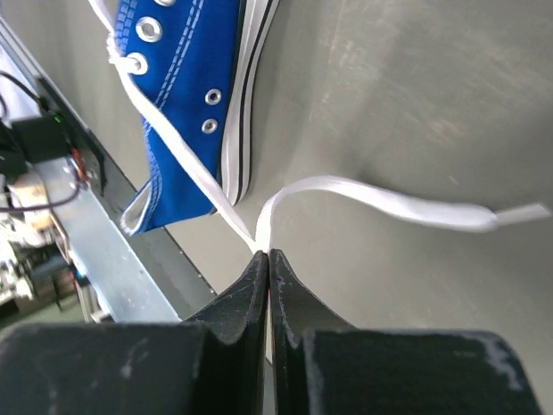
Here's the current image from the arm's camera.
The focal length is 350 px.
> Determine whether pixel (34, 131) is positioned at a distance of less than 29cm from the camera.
No
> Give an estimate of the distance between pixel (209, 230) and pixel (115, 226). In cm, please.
Around 26.2cm
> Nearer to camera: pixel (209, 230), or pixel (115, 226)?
Pixel (209, 230)
